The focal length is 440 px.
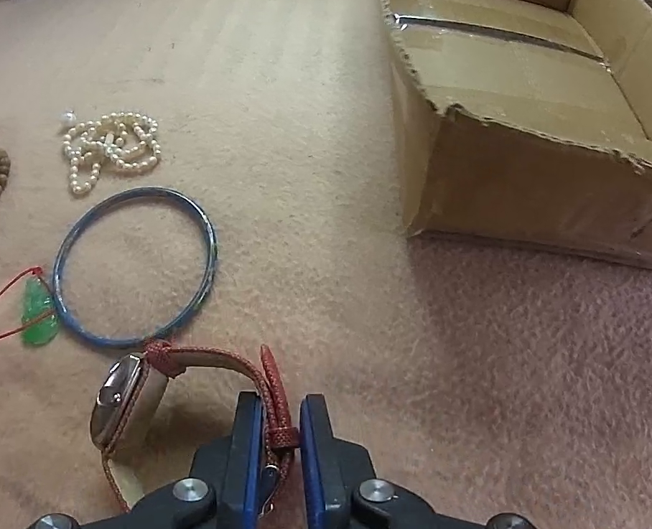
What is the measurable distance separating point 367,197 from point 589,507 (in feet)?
0.476

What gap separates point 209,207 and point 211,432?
3.49 inches

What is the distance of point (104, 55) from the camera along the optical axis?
0.789 ft

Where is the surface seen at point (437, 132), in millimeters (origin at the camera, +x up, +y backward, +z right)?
(35, -112, 30)

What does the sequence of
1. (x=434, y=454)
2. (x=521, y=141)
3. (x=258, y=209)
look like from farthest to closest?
(x=258, y=209)
(x=434, y=454)
(x=521, y=141)

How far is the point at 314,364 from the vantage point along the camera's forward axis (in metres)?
0.141

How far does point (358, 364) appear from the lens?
0.465 feet

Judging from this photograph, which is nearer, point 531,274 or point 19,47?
point 531,274

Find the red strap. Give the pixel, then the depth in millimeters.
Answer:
[275,400], 114 millimeters

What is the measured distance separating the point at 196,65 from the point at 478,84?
0.509 feet

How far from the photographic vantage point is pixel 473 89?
0.208 metres

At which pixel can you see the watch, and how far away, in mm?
(126, 400), 107 mm

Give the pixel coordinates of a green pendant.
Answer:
(38, 311)

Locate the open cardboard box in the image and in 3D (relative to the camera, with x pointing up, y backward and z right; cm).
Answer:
(557, 214), at (1.7, -13.0, 7.6)

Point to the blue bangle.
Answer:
(209, 250)

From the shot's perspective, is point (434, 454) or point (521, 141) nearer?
point (521, 141)

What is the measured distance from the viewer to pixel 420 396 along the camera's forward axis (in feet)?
0.447

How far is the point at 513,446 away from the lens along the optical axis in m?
0.128

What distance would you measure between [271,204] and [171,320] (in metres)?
0.060

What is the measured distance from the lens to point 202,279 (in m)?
0.156

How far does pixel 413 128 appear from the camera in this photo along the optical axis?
12.8cm

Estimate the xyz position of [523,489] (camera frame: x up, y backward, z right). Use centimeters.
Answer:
(-7.1, -12.0, 6.7)
